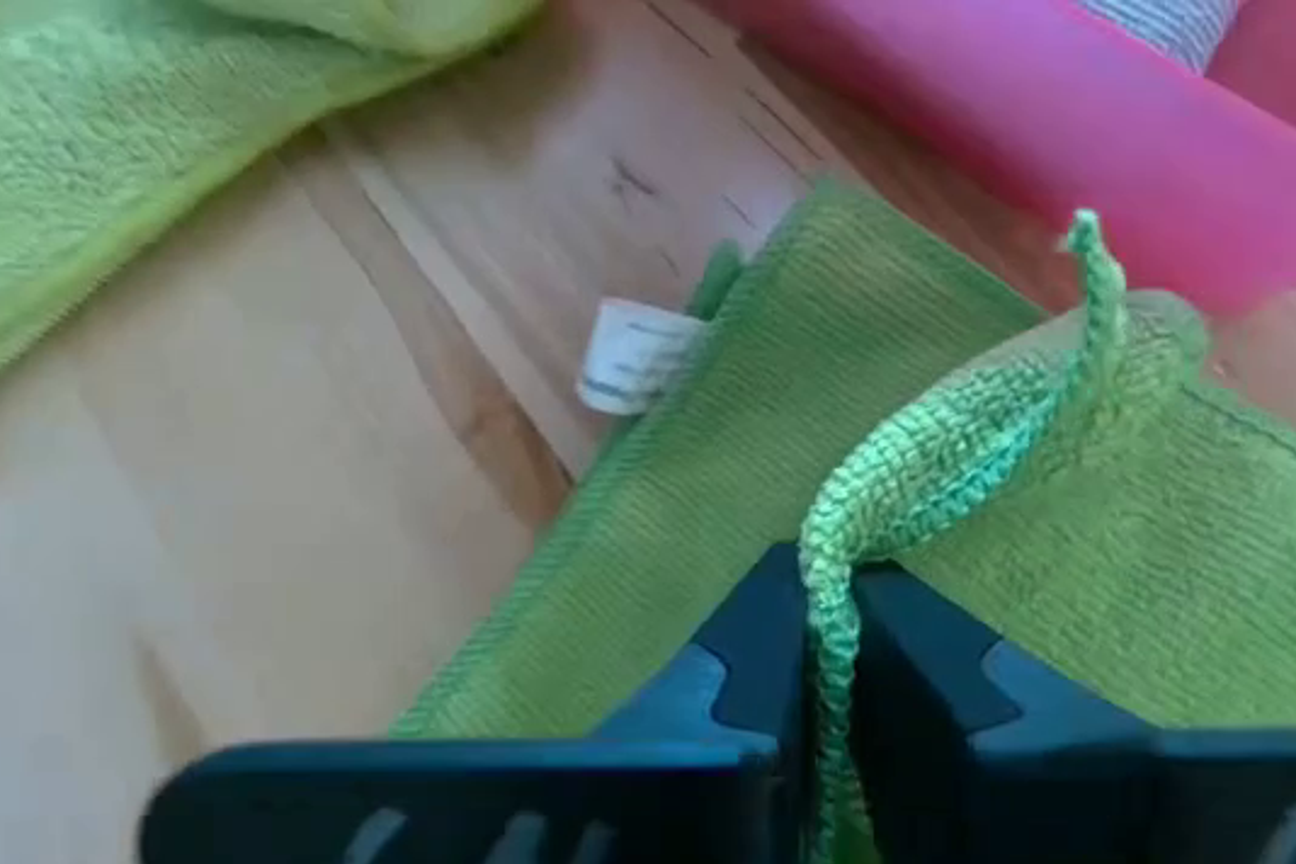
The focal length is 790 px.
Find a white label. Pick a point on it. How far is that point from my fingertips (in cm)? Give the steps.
Where the fingertips would meet: at (824, 573), depth ≈ 10.9 cm
White label: at (644, 336), depth ≈ 16.3 cm
Ahead = object depth - fingertip depth = 16.3 - 10.9 = 5.4 cm
Right of the fingertips ≈ -3.2 cm
Down from the fingertips ≈ -4.0 cm
Distance = √(ahead² + right² + down²) = √(5.4² + (-3.2)² + (-4.0)²) = 7.4 cm
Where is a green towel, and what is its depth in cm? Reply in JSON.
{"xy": [132, 95], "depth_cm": 17.9}
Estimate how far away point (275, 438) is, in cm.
18.2
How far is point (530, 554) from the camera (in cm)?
16.3
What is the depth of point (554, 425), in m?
0.169
